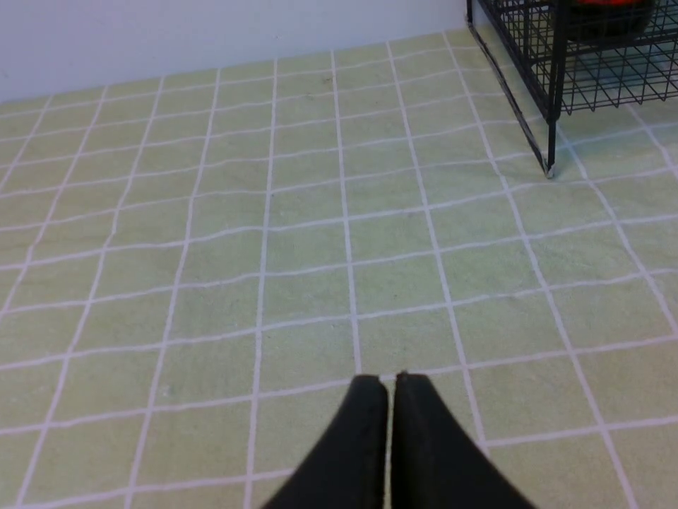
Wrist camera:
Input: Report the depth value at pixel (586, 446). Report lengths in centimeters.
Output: Roughly 24.5 cm.
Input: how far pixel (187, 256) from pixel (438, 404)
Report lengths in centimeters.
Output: Roughly 29.2 cm.
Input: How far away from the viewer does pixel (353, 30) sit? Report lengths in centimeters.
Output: Roughly 55.0 cm.
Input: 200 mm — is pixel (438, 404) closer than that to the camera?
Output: Yes.
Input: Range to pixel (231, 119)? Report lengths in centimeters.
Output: Roughly 48.9 cm.
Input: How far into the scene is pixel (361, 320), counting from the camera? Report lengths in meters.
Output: Roughly 0.316 m.
